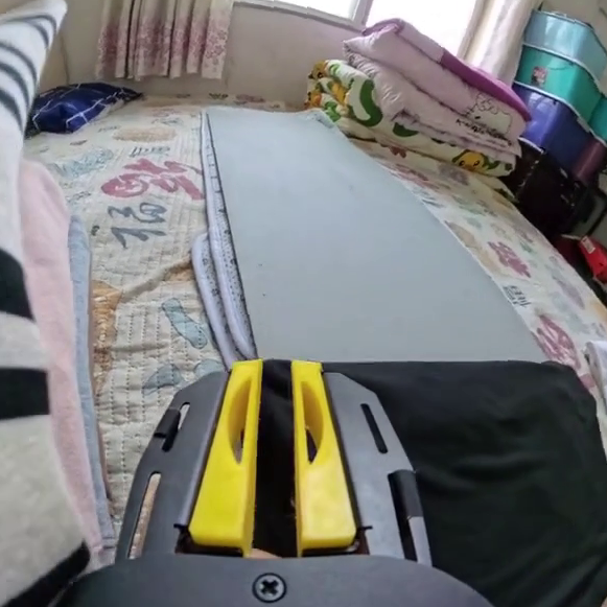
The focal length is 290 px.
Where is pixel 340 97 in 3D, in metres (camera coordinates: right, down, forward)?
(0.183, -0.952, 1.191)

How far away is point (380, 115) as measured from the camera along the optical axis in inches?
43.64

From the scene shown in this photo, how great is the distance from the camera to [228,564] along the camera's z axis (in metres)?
0.04

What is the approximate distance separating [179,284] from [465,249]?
23.78 inches

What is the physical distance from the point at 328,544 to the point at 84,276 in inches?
12.65

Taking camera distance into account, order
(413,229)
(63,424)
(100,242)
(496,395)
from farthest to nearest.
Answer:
(413,229) → (100,242) → (496,395) → (63,424)

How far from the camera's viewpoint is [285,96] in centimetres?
162.1

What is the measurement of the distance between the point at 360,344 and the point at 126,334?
10.36 inches

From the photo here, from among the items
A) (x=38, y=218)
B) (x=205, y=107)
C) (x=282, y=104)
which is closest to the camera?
(x=38, y=218)

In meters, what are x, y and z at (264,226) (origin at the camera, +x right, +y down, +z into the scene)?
(-0.058, -0.122, 0.452)

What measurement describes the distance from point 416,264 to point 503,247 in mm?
518

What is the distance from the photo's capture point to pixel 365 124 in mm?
1157

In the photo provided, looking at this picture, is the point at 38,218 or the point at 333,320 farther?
the point at 333,320

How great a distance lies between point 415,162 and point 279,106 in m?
0.92

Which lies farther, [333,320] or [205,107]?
[205,107]

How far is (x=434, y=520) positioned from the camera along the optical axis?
0.629 feet

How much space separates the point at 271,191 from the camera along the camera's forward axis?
0.55m

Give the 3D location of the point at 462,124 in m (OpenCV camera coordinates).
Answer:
(0.734, -0.847, 1.138)

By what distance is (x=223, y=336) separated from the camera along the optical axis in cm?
30.8

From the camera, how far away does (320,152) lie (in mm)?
847

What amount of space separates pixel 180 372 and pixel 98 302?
15.0cm

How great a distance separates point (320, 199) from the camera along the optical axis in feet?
1.90

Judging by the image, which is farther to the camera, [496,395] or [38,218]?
[496,395]
